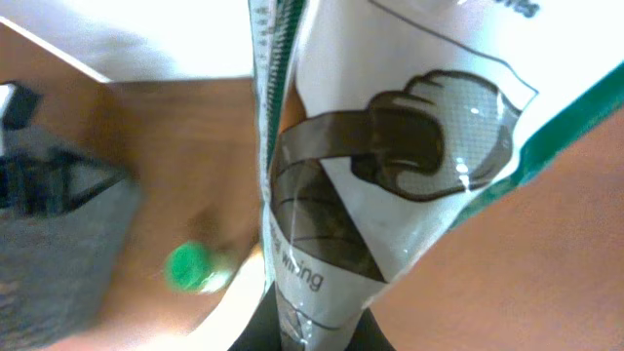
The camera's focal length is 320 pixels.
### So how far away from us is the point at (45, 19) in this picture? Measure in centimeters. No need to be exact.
The camera is 68 cm from the point at (45, 19).

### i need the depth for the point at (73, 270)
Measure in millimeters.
It's roughly 569 mm from the lens.

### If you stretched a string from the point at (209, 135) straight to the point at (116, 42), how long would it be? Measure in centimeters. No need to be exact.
Around 31 cm.

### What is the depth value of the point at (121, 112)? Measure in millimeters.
That's 840 mm.

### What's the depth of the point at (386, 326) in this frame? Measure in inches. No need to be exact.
About 16 in from the camera.

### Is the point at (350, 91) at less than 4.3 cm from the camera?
No.

